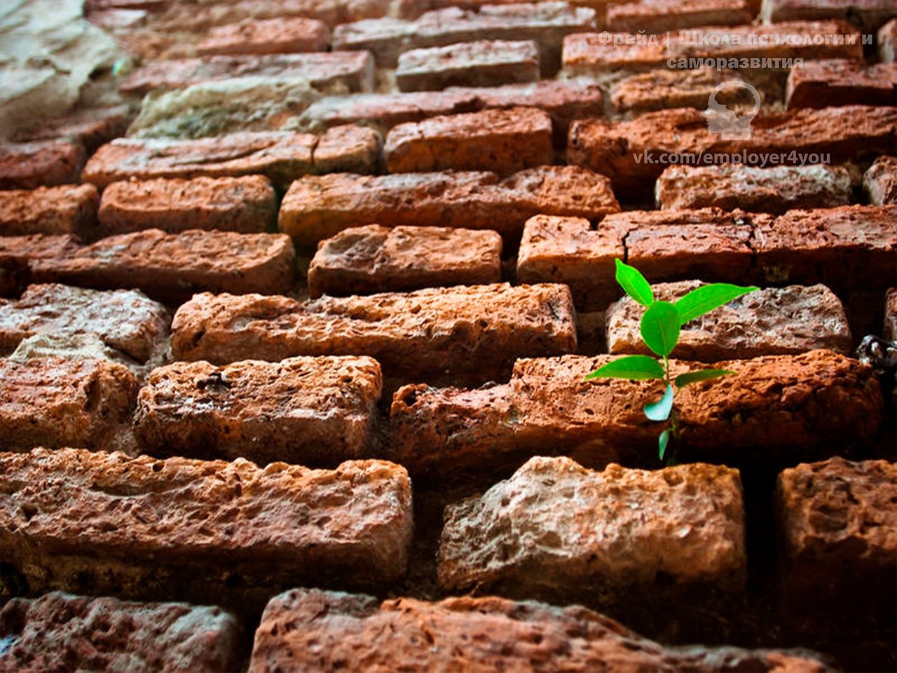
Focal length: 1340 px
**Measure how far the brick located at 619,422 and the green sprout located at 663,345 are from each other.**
47 millimetres

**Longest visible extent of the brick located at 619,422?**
231 millimetres

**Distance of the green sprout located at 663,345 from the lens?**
604 millimetres

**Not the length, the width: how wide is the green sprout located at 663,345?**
71 millimetres

